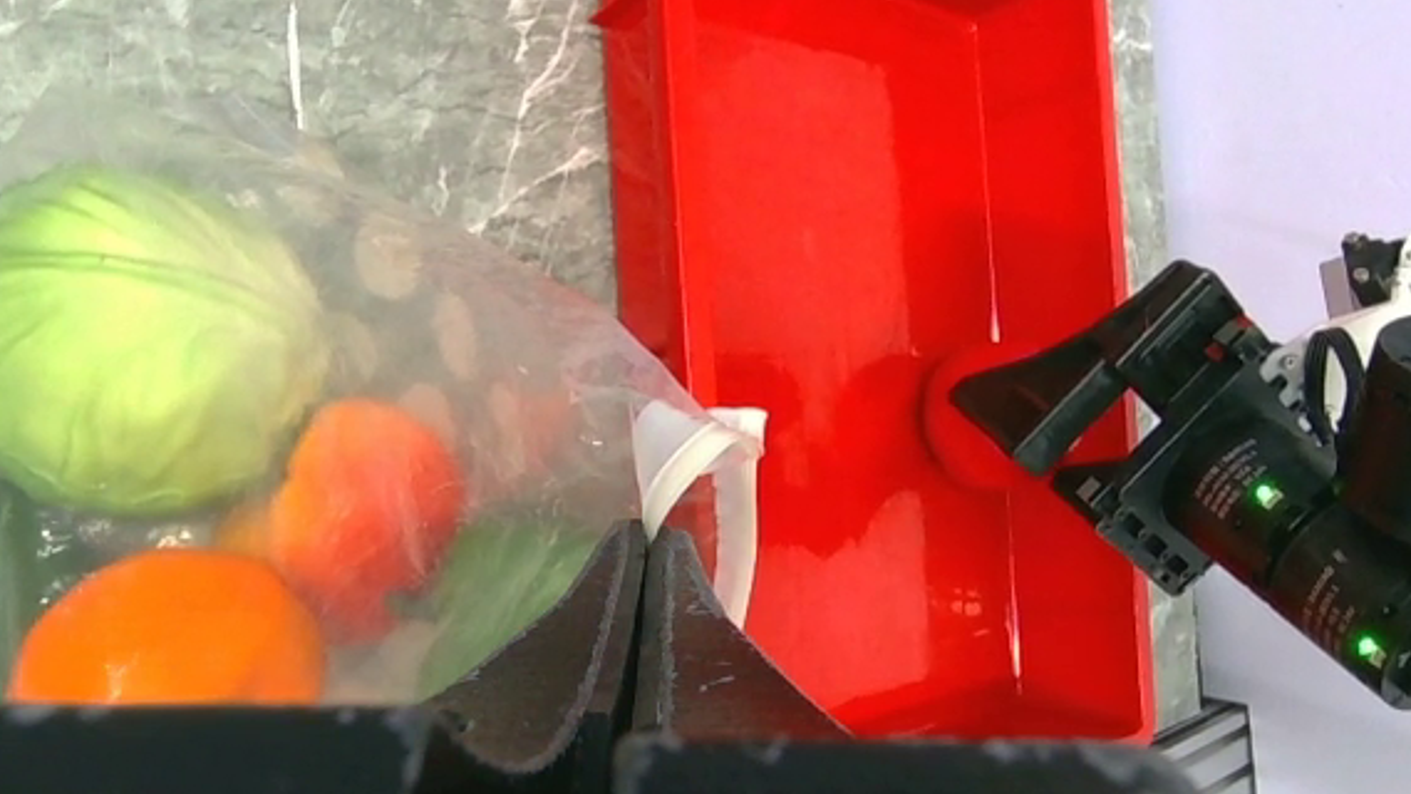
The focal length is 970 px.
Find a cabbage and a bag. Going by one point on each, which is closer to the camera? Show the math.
Cabbage: at (127, 351), depth ~ 24.2 cm
Bag: at (259, 437), depth ~ 26.7 cm
Depths: 24.2 < 26.7
Answer: cabbage
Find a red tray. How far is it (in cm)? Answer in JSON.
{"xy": [864, 127], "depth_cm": 51.2}
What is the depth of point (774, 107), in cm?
47.8
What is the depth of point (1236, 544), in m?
0.349
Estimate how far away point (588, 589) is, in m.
0.113
